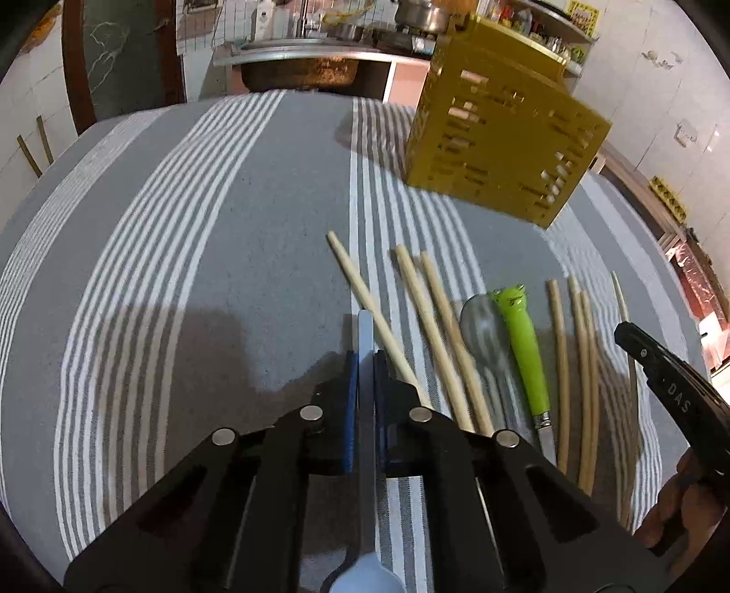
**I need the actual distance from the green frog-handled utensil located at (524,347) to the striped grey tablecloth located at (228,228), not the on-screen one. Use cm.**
19.4 cm

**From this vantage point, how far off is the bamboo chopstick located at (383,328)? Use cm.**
About 14.1 cm from the camera.

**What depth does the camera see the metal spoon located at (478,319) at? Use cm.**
That's 14.1 cm.

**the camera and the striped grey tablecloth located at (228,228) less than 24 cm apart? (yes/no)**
yes

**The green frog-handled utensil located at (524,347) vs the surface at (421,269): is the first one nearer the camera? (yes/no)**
yes

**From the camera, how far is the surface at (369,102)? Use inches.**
12.2 in from the camera.

